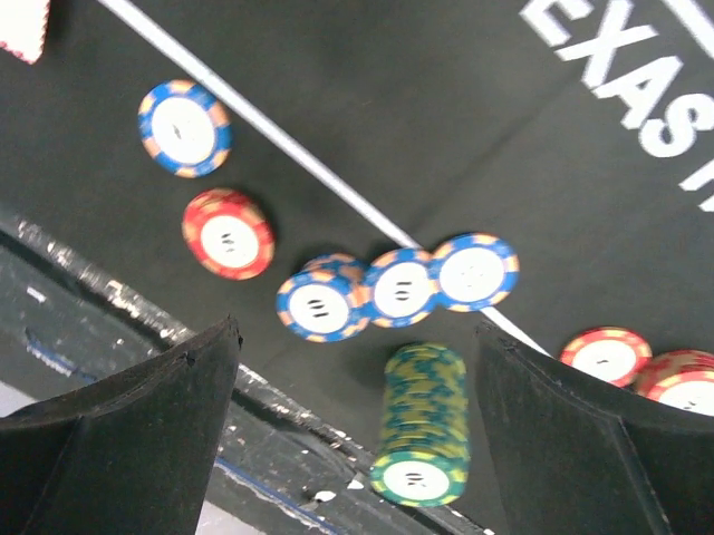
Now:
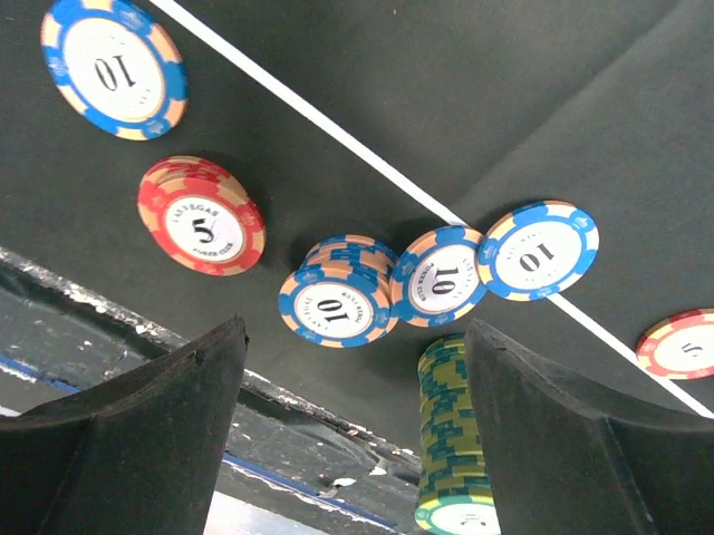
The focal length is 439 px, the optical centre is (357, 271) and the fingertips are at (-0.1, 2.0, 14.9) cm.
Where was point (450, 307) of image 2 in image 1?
[407, 312]
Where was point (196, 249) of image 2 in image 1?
[221, 256]
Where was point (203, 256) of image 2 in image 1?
[225, 263]
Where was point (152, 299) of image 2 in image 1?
[180, 300]
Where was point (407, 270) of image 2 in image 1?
[374, 278]
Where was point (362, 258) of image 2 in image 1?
[342, 268]
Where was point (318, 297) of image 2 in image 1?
[307, 296]
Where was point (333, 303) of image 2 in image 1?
[319, 302]
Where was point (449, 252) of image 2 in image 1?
[404, 267]
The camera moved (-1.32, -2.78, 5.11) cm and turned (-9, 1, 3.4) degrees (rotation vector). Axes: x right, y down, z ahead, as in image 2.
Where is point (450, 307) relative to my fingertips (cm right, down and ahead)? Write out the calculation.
Same point in image 1: (407, 312)
Lens distortion: small
With the camera's turn undone = (407, 312) rotated by (9, -1, -3.4) degrees = (399, 240)
Disparity in y = 240 - 307 = -67 px
Pixels from centre = 240 - 271 = -31 px
Depth = (focal length × move down - pixels from centre × move ahead) / disparity = (439 × (-2.78) - (-31) × 5.11) / (-67) = (-1220.42 - (-158.41)) / (-67) = -1062.01 / (-67) = 15.9 cm
Right of the camera = (x - centre x) × depth / focal length = (450 - 357) × 15.9 / 439 = 3.4 cm
Down from the camera = (y - centre y) × depth / focal length = (307 - 271) × 15.9 / 439 = 1.3 cm
From the fingertips = (right, down, depth) - fingertips = (3.4, 1.3, 15.9) - (-0.1, 2.0, 14.9) = (3.5, -0.7, 1.0) cm
Between the fingers? maybe
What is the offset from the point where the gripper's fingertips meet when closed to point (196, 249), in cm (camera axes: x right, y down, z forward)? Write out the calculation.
Same point in image 1: (221, 256)
Lens distortion: small
With the camera's turn undone = (221, 256) rotated by (9, -1, -3.4) degrees = (207, 194)
Disparity in y = 194 - 249 = -55 px
Pixels from centre = 194 - 271 = -77 px
Depth = (focal length × move down - pixels from centre × move ahead) / disparity = (439 × (-2.78) - (-77) × 5.11) / (-55) = (-1220.42 - (-393.47)) / (-55) = -826.95 / (-55) = 15.0 cm
Right of the camera = (x - centre x) × depth / focal length = (196 - 357) × 15.0 / 439 = -5.5 cm
Down from the camera = (y - centre y) × depth / focal length = (249 - 271) × 15.0 / 439 = -0.8 cm
From the fingertips = (right, down, depth) - fingertips = (-5.5, -0.8, 15.0) - (-0.1, 2.0, 14.9) = (-5.4, -2.8, 0.1) cm
Between the fingers? no
